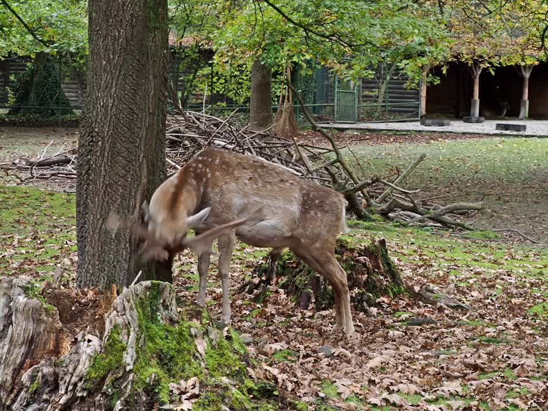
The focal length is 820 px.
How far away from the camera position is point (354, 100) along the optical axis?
130 ft

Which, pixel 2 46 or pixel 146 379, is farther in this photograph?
pixel 2 46

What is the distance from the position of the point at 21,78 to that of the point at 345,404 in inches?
1213

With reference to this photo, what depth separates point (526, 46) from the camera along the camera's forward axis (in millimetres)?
23176

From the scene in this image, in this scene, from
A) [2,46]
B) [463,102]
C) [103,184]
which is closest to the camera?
[103,184]

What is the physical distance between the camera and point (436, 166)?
23.8 m

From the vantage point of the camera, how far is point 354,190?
12496mm

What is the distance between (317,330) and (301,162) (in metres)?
9.58

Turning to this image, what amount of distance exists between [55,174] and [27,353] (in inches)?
501

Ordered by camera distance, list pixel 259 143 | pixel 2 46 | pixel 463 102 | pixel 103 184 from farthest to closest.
1. pixel 463 102
2. pixel 2 46
3. pixel 259 143
4. pixel 103 184

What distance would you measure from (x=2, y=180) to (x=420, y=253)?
9434mm

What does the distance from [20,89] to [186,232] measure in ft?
95.1

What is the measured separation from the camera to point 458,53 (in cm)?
3849

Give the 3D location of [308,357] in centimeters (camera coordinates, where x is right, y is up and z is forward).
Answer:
(27, -119, 638)

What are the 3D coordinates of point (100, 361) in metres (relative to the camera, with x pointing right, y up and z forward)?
(-0.94, -0.85, 4.41)

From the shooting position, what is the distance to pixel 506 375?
6.11 metres

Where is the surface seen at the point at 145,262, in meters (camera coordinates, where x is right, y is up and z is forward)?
(-1.00, -0.45, 6.36)

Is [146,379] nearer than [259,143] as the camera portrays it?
Yes

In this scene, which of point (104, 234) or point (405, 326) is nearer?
point (104, 234)

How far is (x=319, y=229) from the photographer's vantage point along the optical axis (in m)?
7.23

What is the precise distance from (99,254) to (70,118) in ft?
92.5

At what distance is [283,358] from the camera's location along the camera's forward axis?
6.30 metres

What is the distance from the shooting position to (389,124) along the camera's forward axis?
3921 cm
